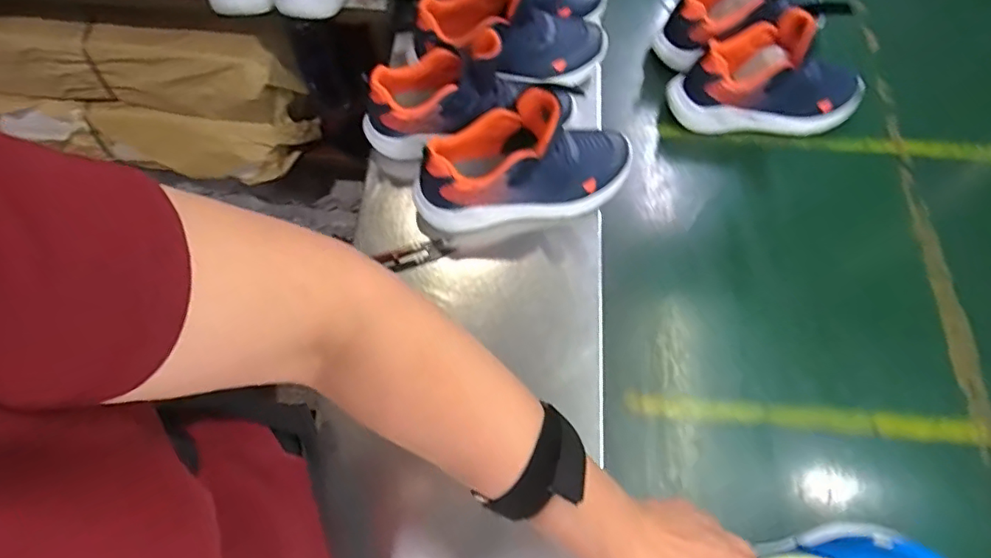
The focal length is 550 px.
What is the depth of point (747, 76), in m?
0.623
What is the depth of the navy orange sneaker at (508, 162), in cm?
57.0
